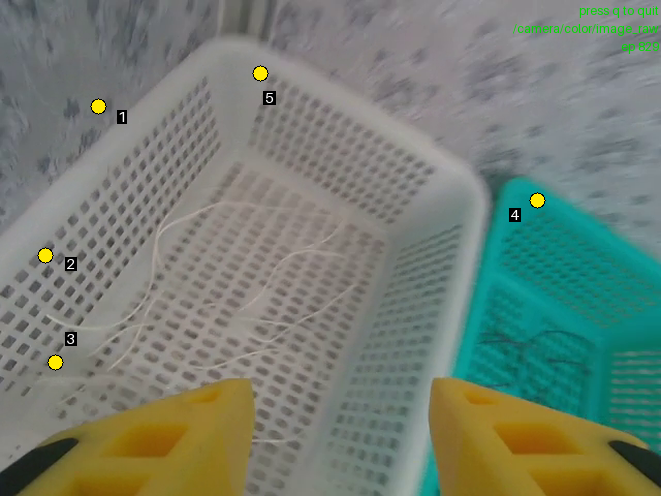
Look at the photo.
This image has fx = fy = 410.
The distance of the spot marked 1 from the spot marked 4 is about 356 mm.
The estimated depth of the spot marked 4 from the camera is 373 mm.
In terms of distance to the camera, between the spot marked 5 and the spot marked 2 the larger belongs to the spot marked 5.
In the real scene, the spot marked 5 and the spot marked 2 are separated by 213 mm, point to point.
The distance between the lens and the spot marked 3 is 275 mm.
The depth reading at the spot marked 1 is 235 mm.
